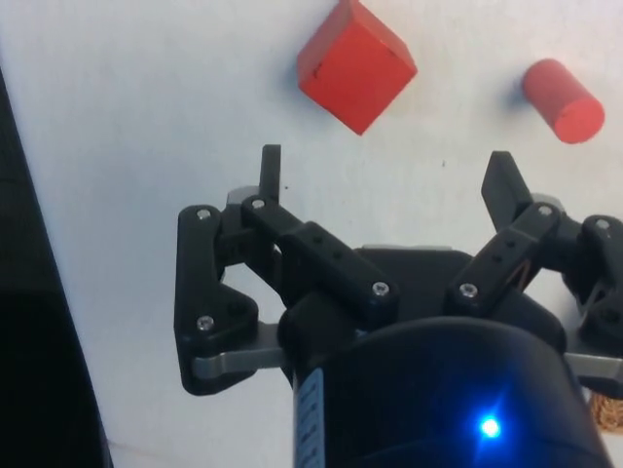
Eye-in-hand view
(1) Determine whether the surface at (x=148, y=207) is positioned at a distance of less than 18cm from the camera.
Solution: No.
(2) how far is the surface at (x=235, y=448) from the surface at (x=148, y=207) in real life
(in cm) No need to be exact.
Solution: They're about 30cm apart.
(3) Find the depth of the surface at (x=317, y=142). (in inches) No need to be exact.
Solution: Approximately 16in.
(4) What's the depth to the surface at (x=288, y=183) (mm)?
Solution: Looks like 429mm.
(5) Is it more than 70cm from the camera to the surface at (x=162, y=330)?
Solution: No.
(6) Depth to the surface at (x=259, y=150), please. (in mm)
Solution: That's 413mm.
